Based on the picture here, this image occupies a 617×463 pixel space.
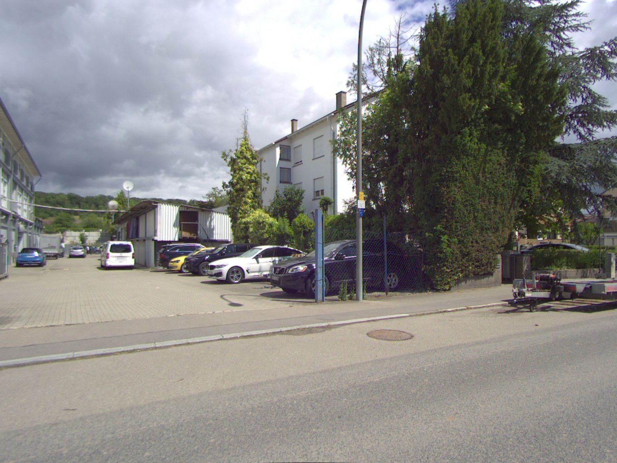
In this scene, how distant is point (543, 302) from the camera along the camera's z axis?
31.2 ft

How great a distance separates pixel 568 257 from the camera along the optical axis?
16.7 metres

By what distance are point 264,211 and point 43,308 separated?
14.5 metres

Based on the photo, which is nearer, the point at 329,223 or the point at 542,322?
the point at 542,322

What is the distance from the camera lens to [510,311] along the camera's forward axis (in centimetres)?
833

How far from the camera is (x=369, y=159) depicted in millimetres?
14195

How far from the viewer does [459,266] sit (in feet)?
40.4

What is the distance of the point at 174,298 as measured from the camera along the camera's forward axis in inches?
412

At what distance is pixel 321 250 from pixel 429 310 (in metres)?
3.00

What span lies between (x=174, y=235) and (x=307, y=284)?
65.2ft

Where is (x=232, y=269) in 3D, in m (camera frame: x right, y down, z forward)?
(-3.07, 1.49, 15.33)

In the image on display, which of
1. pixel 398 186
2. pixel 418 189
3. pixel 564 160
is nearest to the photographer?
pixel 418 189

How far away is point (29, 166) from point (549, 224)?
163 ft

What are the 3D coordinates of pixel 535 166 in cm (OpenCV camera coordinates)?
(803, -223, 1342)

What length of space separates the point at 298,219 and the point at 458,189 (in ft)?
30.7

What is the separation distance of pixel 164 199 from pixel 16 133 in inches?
529

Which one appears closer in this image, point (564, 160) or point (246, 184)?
point (564, 160)

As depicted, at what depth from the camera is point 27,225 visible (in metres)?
45.3

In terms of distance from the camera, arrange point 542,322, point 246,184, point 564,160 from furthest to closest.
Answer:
point 246,184
point 564,160
point 542,322

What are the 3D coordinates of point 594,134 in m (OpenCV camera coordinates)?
(10.61, -3.48, 14.05)

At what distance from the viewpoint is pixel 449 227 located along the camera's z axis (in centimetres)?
1168

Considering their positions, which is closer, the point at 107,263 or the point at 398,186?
the point at 398,186

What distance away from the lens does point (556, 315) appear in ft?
25.5
